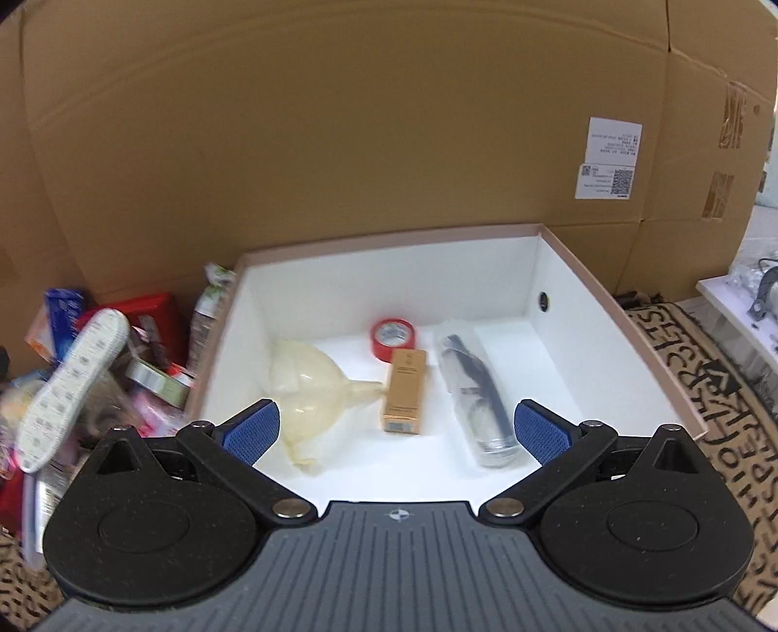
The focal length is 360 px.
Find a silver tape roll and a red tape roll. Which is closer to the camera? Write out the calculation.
Silver tape roll: pixel (155, 382), depth ≈ 26.8 cm
Red tape roll: pixel (394, 335), depth ≈ 36.9 cm
Comparison: 26.8 < 36.9
Closer: silver tape roll
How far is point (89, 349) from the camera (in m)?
0.264
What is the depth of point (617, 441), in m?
0.081
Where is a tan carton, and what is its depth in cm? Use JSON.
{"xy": [406, 391], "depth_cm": 31.2}
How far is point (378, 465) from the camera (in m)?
0.279
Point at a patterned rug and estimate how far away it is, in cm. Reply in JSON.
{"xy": [704, 389], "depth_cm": 30.0}
